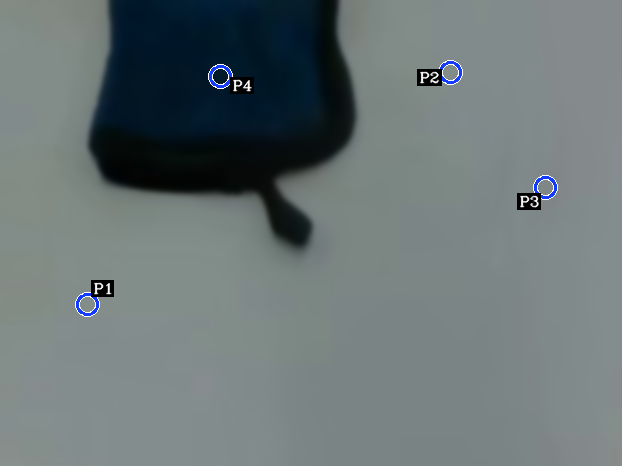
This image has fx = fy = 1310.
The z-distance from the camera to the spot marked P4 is fifty-nine centimetres.
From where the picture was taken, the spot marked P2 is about sixty-one centimetres away.
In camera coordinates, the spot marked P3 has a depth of fifty-eight centimetres.
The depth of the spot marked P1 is fifty-four centimetres.
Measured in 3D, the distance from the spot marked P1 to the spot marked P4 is thirteen centimetres.
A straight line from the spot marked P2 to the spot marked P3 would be seven centimetres long.
